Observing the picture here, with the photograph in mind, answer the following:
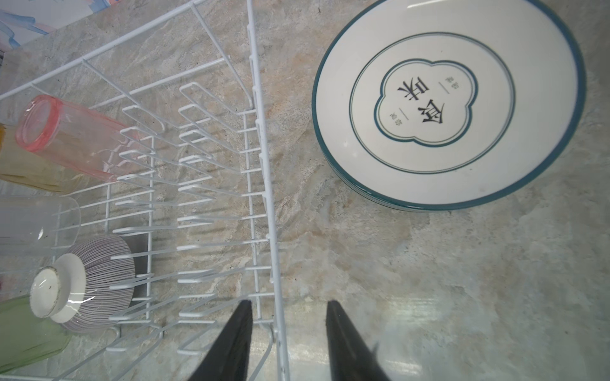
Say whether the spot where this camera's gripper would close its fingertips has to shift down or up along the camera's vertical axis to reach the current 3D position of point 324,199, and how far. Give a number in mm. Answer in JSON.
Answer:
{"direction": "up", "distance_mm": 40}

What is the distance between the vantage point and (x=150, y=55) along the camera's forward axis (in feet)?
1.220

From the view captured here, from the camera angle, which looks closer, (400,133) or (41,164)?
(400,133)

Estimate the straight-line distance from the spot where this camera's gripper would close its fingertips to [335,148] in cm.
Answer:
15.3

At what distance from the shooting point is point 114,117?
1.221ft

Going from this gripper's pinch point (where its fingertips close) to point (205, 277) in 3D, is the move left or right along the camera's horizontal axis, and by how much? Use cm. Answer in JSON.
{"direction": "left", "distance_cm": 10.4}

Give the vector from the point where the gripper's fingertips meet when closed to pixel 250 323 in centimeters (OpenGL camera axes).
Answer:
(-1.5, -0.2, 0.4)

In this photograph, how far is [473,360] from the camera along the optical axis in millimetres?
182

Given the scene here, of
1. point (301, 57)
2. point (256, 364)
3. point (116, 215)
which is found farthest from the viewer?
point (116, 215)

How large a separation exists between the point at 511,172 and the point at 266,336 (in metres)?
0.267

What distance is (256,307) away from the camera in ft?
0.803

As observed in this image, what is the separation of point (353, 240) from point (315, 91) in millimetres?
150

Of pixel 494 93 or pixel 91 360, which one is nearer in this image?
pixel 494 93

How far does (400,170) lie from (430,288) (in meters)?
0.107

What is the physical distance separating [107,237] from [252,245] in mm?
183

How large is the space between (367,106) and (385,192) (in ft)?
0.296

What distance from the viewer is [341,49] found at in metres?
0.224

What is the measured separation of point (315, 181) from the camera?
250 millimetres

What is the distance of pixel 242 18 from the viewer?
0.324 meters

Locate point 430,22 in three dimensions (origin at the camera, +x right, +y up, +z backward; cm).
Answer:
(14.2, 15.7, -21.3)

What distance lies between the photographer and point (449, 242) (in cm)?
20.2

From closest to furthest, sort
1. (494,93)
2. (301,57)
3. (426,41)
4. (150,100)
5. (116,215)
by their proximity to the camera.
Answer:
(494,93), (426,41), (301,57), (116,215), (150,100)

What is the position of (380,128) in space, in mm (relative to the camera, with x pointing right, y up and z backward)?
(92, 59, -216)

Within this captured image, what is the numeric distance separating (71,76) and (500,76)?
0.688 m

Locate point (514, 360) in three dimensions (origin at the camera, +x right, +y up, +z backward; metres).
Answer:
(0.186, -0.130, -0.175)

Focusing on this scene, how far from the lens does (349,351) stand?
0.211 ft

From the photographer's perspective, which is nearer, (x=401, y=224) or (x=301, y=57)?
(x=401, y=224)
